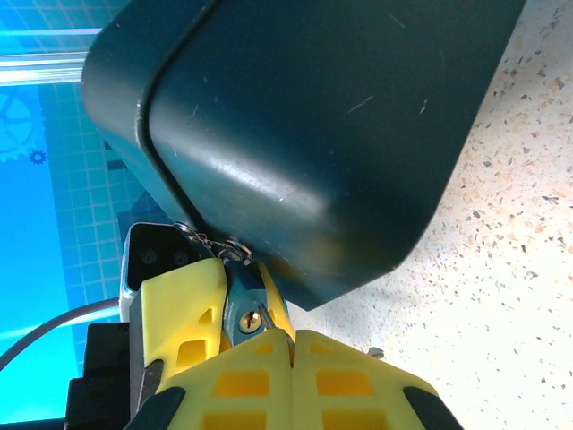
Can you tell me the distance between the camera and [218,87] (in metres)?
0.067

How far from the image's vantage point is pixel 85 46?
2.222ft

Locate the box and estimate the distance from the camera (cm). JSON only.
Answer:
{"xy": [295, 134], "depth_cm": 6.6}

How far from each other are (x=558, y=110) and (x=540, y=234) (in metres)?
0.050

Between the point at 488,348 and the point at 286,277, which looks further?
the point at 488,348

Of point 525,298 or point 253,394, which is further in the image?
point 525,298

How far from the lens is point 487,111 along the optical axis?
16.1 centimetres

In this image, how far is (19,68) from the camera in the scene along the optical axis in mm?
670

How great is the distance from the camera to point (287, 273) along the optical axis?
119 mm

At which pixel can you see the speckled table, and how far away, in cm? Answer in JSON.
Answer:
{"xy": [519, 269], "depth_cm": 15.8}

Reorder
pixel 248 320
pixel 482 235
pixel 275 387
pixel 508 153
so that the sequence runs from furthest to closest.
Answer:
pixel 482 235 → pixel 508 153 → pixel 248 320 → pixel 275 387

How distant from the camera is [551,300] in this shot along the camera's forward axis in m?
0.145

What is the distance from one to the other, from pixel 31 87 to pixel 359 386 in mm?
869

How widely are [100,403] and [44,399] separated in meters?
0.656

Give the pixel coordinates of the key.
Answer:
[375, 352]

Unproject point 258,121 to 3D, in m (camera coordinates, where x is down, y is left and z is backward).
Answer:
(-0.019, 0.006, -0.067)

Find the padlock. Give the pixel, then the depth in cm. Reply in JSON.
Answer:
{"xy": [250, 318], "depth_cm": 11.6}

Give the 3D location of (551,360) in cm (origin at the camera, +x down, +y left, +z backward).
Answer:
(6.1, -11.4, -15.0)

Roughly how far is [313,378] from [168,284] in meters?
0.077

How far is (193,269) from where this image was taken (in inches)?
4.97

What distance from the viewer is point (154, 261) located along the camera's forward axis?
20.1cm
